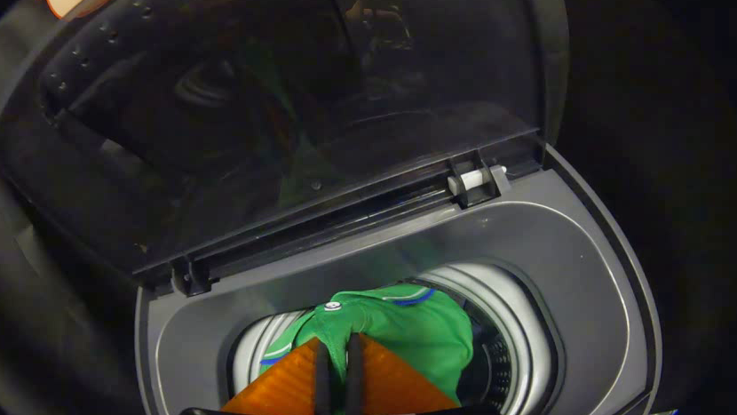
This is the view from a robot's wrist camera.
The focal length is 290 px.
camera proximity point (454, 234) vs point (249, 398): point (249, 398)
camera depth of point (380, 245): 17 cm
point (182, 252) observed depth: 19 cm
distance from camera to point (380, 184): 18 cm
